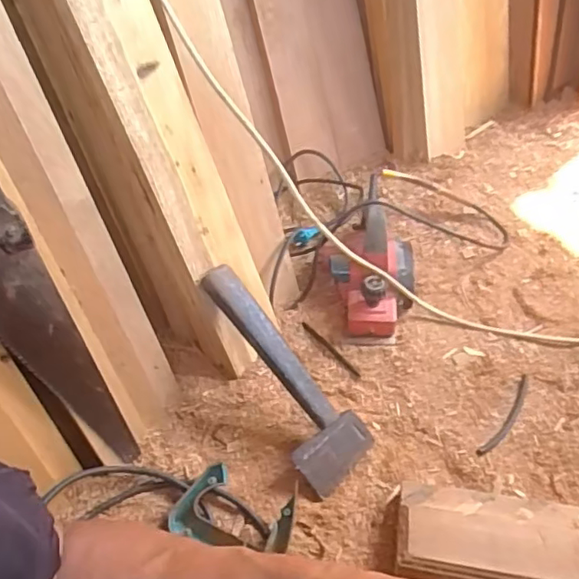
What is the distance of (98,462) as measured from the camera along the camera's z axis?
2.564 ft

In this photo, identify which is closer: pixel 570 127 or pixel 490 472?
pixel 490 472

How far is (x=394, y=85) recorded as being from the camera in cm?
137.3

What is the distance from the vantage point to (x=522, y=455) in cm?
84.6

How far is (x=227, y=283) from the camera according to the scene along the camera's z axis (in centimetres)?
81.3

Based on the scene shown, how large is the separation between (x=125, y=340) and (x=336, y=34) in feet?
2.793

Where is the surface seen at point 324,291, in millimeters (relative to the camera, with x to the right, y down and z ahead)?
(64, 3, 1078)

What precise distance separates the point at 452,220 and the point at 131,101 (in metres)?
0.708

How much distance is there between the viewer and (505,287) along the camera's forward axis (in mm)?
1068

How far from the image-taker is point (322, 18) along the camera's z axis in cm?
123.2

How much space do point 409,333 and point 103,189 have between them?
53.9cm

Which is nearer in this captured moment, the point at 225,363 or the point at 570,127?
the point at 225,363

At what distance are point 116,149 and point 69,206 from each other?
0.147 metres

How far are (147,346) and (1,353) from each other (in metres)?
0.189

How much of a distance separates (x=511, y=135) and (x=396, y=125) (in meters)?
0.285

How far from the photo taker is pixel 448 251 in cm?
113.5

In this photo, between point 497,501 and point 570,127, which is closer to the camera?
point 497,501

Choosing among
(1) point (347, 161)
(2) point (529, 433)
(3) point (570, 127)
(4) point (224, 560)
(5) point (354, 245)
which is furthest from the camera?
(3) point (570, 127)

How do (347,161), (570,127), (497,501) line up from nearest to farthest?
(497,501) < (347,161) < (570,127)

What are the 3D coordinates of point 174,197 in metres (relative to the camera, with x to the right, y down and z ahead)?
(-0.155, -0.123, 0.793)

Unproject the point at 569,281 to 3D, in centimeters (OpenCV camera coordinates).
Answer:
(50.7, -1.5, 108.4)

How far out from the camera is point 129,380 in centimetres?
78.5

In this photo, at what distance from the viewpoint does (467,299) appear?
104.8 cm
